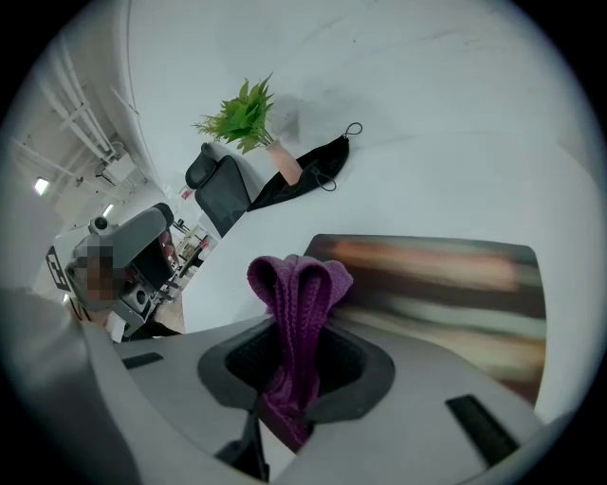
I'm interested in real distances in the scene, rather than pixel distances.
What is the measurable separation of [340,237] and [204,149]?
88.2 cm

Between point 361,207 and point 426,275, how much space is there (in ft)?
0.404

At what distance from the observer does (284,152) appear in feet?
1.165

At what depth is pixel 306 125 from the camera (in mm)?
363

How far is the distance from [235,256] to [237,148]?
1.092 ft

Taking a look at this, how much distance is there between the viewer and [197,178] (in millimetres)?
757

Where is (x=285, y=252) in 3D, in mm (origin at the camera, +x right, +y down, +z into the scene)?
(-25, 16, 216)

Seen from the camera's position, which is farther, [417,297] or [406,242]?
[406,242]

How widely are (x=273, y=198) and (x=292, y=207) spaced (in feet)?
0.401

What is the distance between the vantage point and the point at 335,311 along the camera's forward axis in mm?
116

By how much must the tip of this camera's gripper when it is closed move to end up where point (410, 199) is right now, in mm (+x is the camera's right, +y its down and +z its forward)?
(141, -107, 44)

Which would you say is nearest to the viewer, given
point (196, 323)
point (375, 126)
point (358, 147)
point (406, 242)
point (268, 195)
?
point (406, 242)

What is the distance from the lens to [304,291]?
0.090 metres

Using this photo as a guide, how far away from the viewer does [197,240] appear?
354.0 cm

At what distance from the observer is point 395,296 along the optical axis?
0.315 feet

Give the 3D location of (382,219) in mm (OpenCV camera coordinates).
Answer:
(95, -27, 156)

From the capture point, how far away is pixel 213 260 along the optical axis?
383 millimetres

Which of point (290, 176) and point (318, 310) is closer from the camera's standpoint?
point (318, 310)

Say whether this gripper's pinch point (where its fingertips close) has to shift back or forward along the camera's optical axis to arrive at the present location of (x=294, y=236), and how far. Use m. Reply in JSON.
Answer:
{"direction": "forward", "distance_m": 0.125}

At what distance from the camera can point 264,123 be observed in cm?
28.3

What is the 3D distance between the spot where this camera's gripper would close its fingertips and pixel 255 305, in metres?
0.093

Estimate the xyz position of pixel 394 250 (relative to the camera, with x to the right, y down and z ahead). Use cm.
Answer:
(8.5, 0.8, 12.0)

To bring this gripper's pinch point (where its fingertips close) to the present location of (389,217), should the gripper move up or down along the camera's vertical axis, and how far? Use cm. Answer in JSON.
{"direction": "up", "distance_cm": 8.2}

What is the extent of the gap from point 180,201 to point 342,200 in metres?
1.680

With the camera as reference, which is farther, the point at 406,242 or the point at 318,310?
the point at 406,242

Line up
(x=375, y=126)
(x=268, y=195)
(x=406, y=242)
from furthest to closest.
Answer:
(x=268, y=195) > (x=375, y=126) > (x=406, y=242)

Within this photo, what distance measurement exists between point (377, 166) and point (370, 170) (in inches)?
0.77
